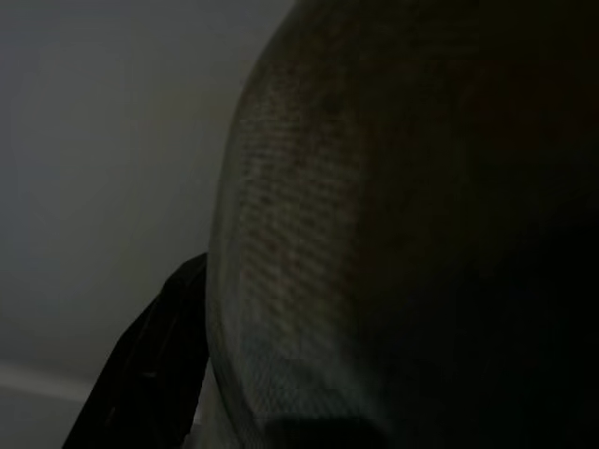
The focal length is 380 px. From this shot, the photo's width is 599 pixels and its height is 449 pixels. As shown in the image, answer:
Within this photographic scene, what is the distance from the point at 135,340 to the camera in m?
0.075

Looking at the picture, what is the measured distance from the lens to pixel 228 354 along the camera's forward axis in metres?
0.074

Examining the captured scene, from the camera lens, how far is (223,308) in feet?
0.238
